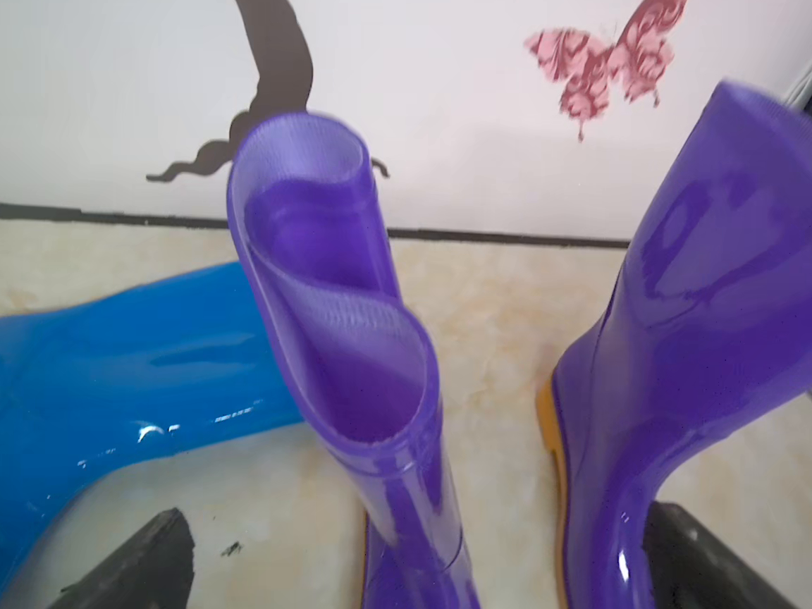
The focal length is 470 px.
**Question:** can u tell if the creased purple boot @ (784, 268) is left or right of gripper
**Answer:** right

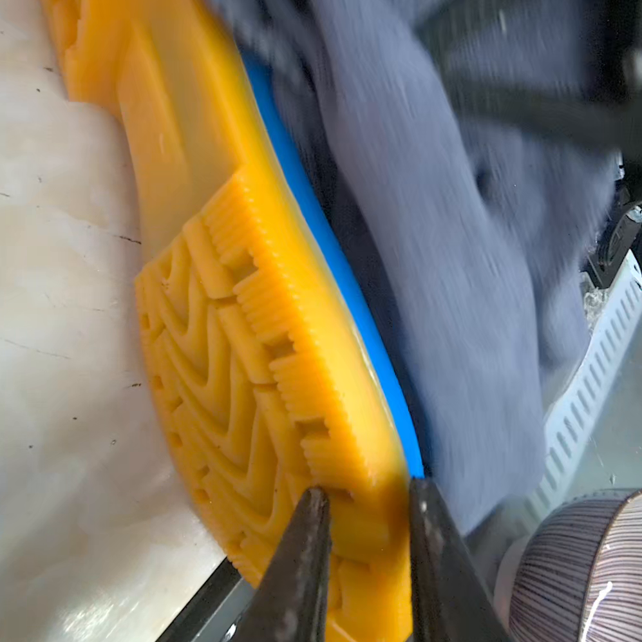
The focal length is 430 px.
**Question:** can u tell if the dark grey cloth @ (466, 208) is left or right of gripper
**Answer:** right

